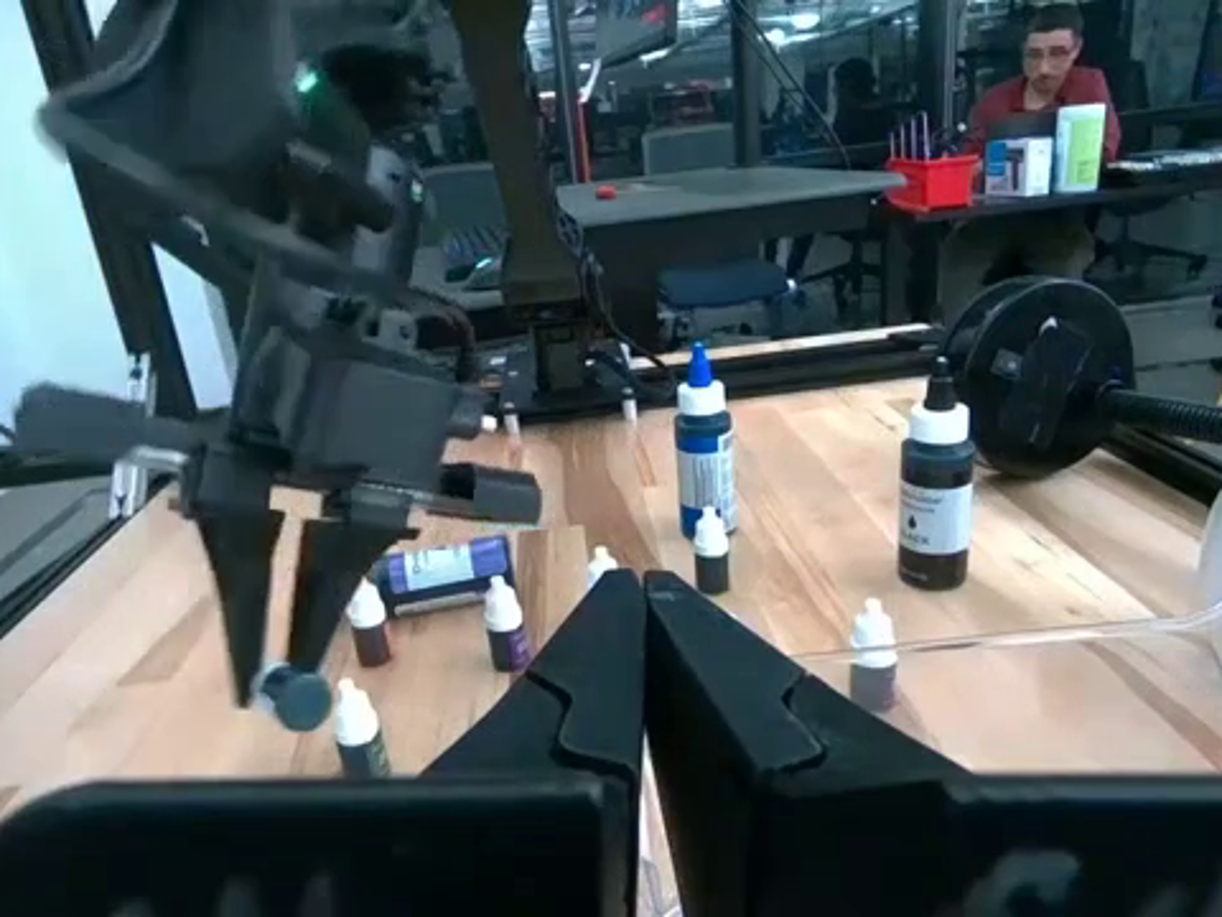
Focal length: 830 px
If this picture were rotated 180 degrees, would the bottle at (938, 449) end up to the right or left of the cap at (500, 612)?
left
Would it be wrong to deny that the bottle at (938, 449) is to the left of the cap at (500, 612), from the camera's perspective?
no
